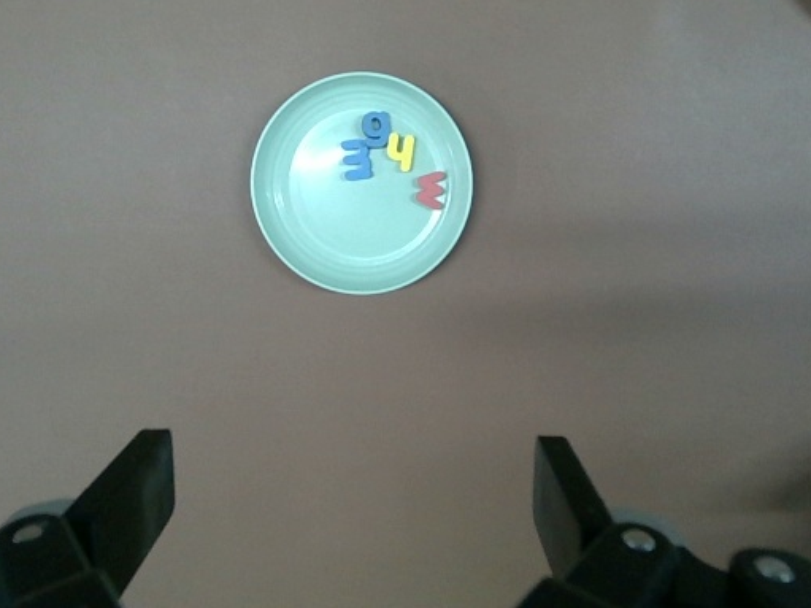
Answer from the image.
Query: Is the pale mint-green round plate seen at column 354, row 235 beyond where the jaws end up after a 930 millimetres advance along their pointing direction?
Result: No
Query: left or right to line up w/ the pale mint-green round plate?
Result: Left
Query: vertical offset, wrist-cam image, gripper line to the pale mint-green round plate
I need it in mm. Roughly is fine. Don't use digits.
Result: Up by twenty-four millimetres
